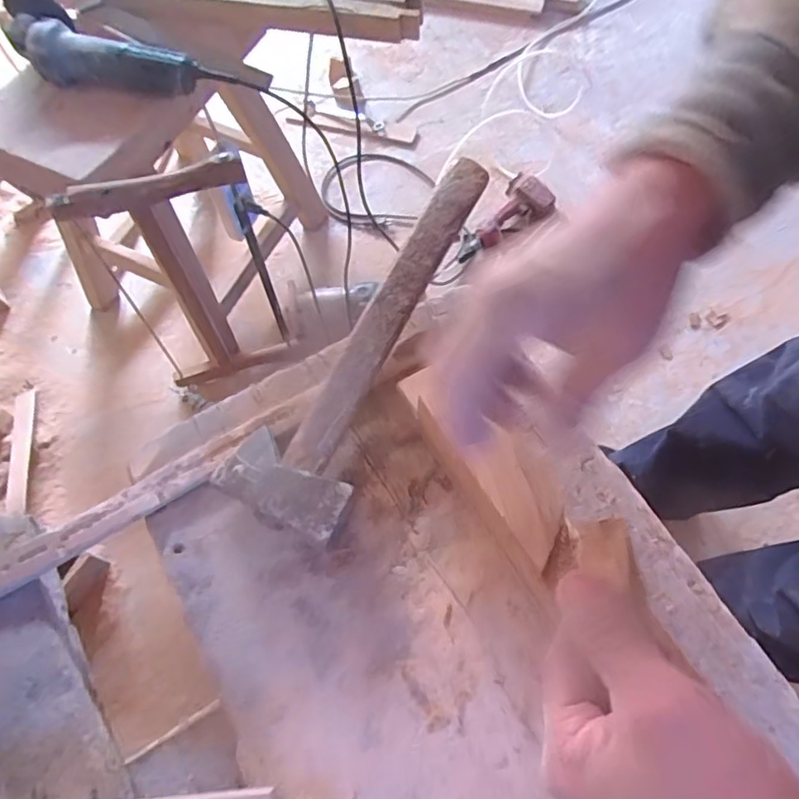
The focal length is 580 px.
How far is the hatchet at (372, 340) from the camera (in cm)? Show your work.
Opposite edges: (487, 172), (237, 497)
Real size: about 30.0 cm
Size in pixels = sqrt((487 - 237)^2 + (497 - 172)^2) = 410 px
Distance = focal length * real size / size in pixels = 580 * 30.0 / 410 = 42.4 cm
